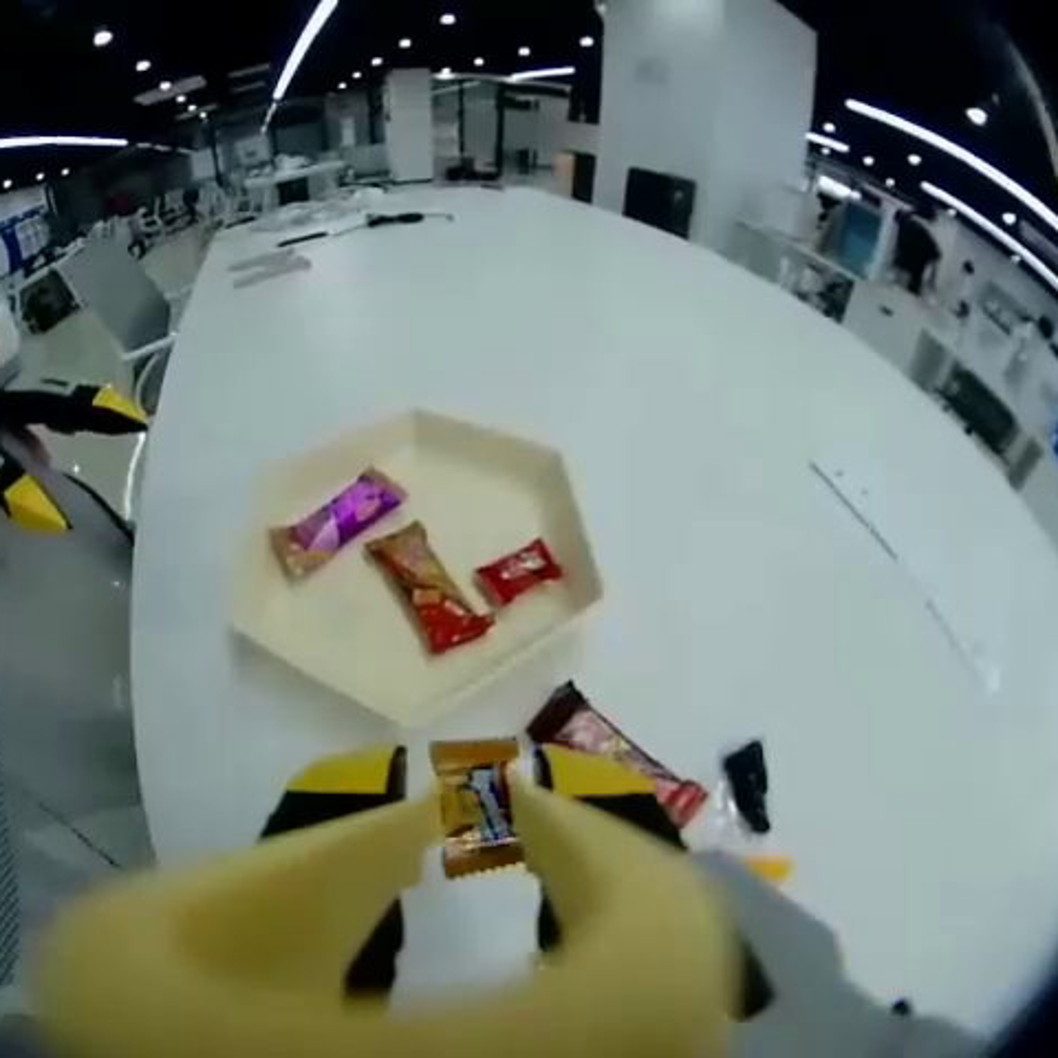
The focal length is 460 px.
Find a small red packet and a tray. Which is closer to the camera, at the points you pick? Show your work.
Small red packet: at (527, 567), depth ~ 25.4 cm
Tray: at (488, 490), depth ~ 31.2 cm
Depths: 25.4 < 31.2
Answer: small red packet
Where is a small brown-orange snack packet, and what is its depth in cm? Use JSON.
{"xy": [477, 825], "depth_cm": 11.0}
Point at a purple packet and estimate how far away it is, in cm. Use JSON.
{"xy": [316, 538], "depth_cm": 26.6}
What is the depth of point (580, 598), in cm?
24.0
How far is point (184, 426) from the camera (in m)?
0.38
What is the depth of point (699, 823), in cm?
17.8
